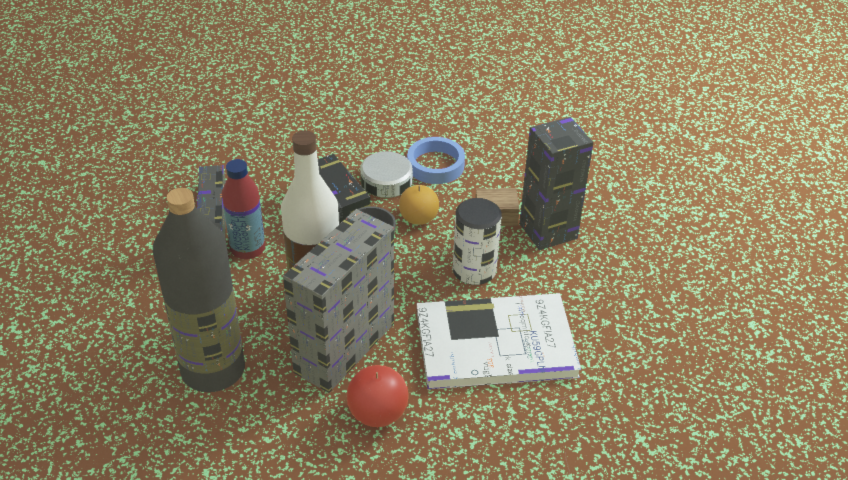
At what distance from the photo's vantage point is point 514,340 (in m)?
1.437

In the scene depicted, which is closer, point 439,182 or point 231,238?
point 231,238

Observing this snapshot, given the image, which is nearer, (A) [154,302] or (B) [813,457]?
(B) [813,457]

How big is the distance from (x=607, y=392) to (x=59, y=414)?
728 mm

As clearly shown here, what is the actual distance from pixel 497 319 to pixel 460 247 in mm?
118

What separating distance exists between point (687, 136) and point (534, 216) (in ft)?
1.324

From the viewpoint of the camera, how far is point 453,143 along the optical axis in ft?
5.728

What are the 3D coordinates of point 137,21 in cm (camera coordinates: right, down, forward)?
(-56.9, -43.4, 205.0)

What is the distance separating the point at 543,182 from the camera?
1.514 metres

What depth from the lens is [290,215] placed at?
1357mm

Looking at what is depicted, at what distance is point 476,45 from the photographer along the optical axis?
200.9cm

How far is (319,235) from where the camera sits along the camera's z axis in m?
1.372

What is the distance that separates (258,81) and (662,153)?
2.438 ft

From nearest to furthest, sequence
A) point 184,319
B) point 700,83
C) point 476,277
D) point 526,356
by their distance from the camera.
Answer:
point 184,319, point 526,356, point 476,277, point 700,83

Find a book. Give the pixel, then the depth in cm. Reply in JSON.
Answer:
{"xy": [496, 341], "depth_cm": 143.5}

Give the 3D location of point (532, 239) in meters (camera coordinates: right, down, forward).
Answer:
(0.169, -0.001, 1.606)

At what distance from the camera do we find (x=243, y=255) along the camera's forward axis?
5.131ft

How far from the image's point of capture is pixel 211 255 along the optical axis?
1.234 meters
